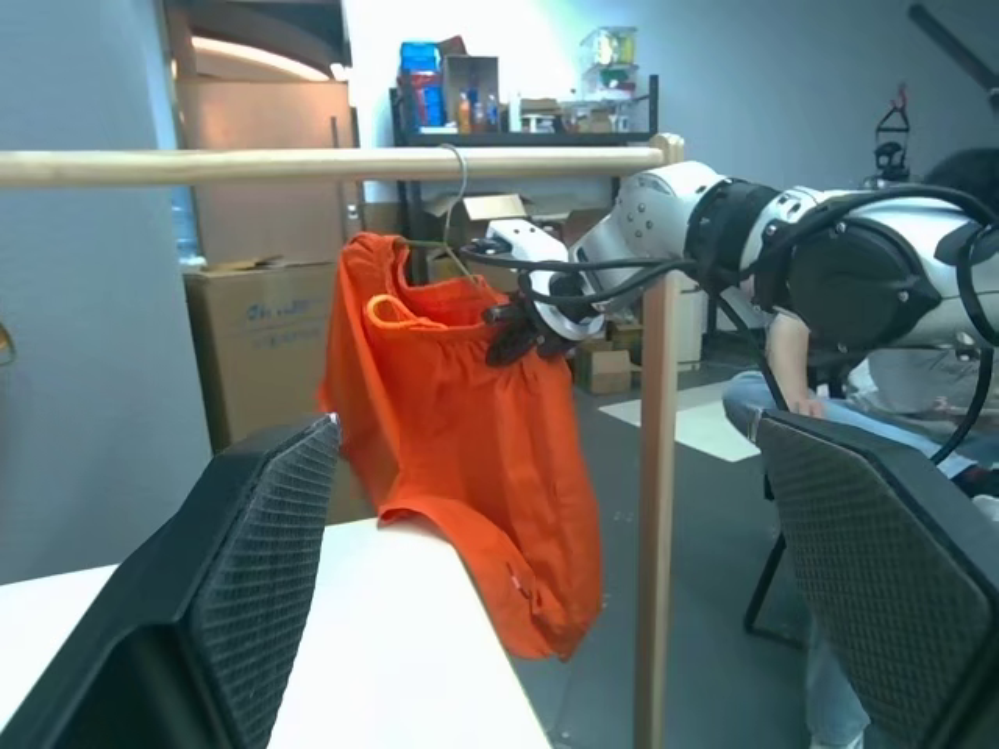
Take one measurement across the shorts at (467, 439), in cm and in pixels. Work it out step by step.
Physical size: about 20.5 cm
Edge pixels: (383, 524), (549, 359)
Size in the image = sqrt((549 - 383)^2 + (524 - 359)^2) = 234 px
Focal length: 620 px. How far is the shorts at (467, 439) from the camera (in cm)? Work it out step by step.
Depth = focal length * physical size / size in the image = 620 * 20.5 / 234 = 54.3 cm
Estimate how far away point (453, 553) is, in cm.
49.3
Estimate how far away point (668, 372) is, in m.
0.543
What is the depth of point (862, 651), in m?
0.076
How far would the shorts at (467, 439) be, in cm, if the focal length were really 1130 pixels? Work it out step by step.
Depth = focal length * physical size / size in the image = 1130 * 20.5 / 234 = 99.0 cm
